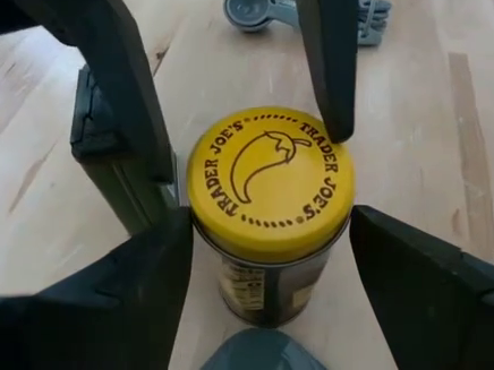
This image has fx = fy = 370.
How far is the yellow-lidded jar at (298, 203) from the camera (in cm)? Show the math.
Physical size ≈ 4.0 cm
Opposite edges: (205, 238), (352, 184)
Size in pixels = √((352 - 205)² + (238 - 184)²) = 157 px
Distance from the camera = focal length · physical size / size in pixels = 370 · 4.0 / 157 = 9.4 cm
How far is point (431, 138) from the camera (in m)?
0.236
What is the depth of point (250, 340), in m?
0.170
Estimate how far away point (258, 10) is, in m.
0.293
